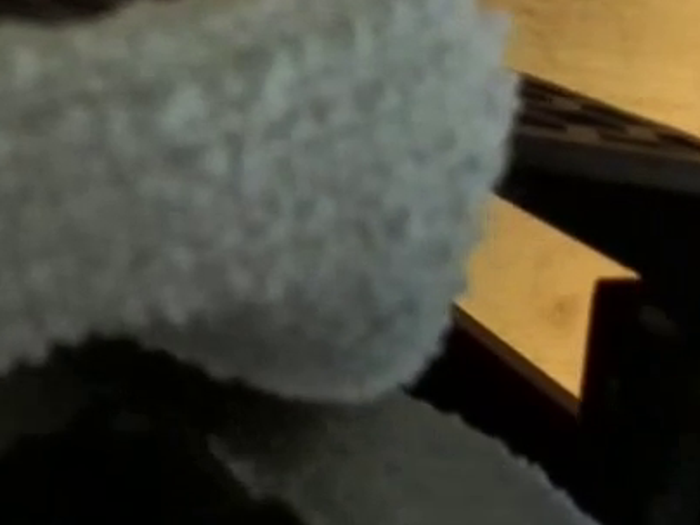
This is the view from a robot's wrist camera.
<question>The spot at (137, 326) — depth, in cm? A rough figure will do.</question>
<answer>12 cm</answer>
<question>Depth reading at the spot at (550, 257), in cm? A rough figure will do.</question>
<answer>33 cm</answer>
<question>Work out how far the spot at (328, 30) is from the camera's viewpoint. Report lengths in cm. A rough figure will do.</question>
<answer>12 cm</answer>
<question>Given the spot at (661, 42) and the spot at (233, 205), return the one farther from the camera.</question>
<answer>the spot at (661, 42)</answer>
